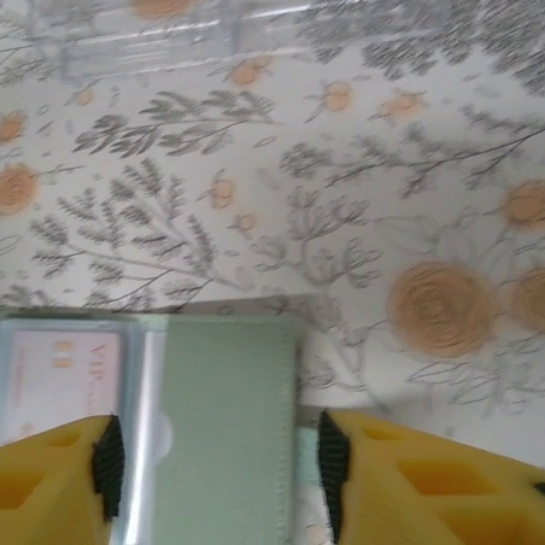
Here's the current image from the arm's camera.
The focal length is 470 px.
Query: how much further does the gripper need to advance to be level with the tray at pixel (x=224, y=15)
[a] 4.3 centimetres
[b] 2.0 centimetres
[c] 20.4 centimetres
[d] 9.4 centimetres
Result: c
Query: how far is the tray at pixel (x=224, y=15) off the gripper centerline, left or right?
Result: right by 0.5 centimetres
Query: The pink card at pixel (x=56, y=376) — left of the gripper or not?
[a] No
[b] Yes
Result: b
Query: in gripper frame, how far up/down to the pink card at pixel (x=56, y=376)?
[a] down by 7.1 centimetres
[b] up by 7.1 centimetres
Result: a
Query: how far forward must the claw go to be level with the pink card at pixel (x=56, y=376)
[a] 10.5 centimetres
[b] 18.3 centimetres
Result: a
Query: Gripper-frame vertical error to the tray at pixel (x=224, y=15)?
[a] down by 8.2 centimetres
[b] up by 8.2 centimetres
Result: b
